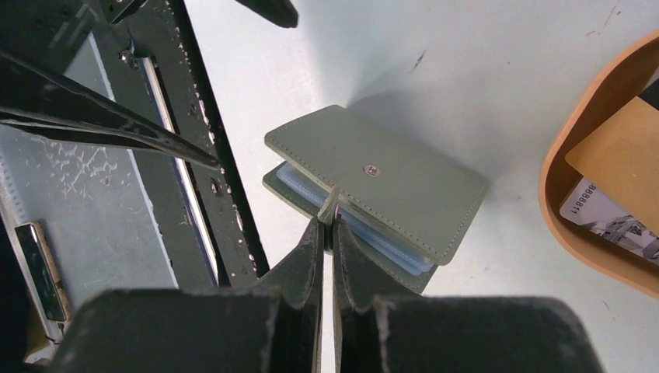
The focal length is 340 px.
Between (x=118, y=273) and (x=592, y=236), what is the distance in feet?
1.58

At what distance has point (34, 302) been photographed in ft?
1.84

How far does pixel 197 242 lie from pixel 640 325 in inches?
12.91

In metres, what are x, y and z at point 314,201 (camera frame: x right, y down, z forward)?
(-0.009, 0.008, 0.171)

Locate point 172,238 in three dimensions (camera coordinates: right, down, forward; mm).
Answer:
(-164, 53, 343)

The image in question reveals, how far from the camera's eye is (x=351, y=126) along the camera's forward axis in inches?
7.79

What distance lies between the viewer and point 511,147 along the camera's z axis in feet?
0.60

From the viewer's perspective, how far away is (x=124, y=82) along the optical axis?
0.33 metres

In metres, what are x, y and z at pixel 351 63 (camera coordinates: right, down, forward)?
(0.012, -0.080, 0.216)

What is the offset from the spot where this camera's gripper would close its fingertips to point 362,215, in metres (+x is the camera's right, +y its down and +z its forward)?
(0.015, -0.004, 0.002)

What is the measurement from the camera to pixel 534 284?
19.1 cm

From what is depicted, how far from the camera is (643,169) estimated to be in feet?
0.45

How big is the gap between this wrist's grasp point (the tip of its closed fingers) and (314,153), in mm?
39

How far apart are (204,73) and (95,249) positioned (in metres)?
0.31

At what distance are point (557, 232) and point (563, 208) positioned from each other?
0.02m

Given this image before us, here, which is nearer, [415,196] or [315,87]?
[415,196]

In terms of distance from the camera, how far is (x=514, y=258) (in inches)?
7.61

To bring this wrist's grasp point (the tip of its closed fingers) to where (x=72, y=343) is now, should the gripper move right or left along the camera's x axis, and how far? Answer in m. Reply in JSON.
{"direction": "left", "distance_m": 0.022}

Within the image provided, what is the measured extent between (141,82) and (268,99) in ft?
0.49

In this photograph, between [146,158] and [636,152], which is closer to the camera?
[636,152]

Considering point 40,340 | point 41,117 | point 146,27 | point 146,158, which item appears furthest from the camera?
point 40,340

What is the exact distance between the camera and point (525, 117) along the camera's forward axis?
6.93 inches

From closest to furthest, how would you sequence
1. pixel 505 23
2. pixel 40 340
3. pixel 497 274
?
1. pixel 505 23
2. pixel 497 274
3. pixel 40 340

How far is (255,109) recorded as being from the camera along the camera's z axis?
26.4 cm

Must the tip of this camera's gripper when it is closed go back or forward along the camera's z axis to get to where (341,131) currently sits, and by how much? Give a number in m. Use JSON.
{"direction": "forward", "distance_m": 0.041}

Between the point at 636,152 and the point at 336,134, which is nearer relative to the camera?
the point at 636,152

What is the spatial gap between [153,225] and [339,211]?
0.926ft
